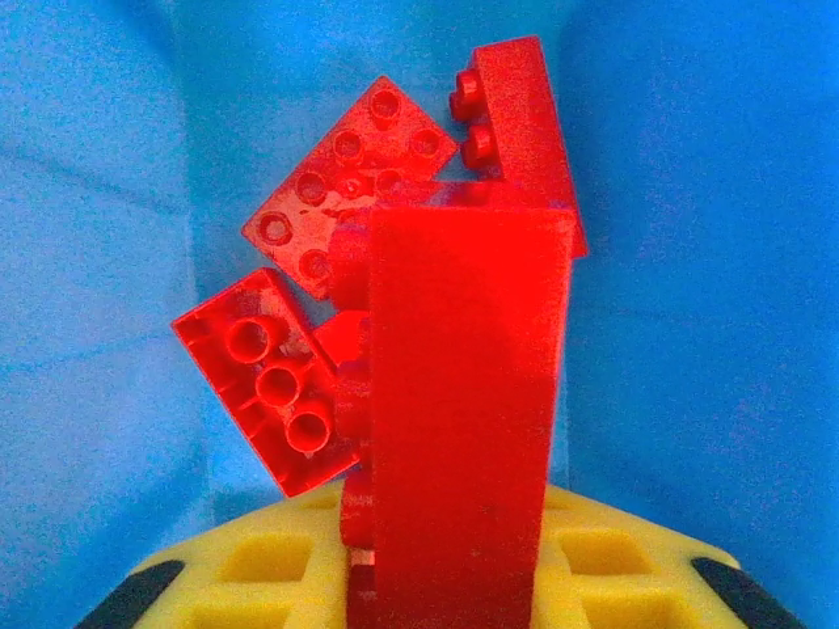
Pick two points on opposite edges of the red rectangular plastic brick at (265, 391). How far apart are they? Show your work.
Real size: about 3.3 cm
Endpoints: (231, 413), (324, 355)
Size in pixels = sqrt((324 - 231)^2 + (413 - 355)^2) = 110 px
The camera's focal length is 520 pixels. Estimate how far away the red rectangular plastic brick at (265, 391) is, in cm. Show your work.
Distance = focal length * real size / size in pixels = 520 * 3.3 / 110 = 15.6 cm
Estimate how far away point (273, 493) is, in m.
0.176
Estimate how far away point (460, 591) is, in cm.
6.1
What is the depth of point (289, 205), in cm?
15.2
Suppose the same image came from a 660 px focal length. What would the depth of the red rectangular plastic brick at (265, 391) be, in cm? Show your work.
Distance = focal length * real size / size in pixels = 660 * 3.3 / 110 = 19.8 cm
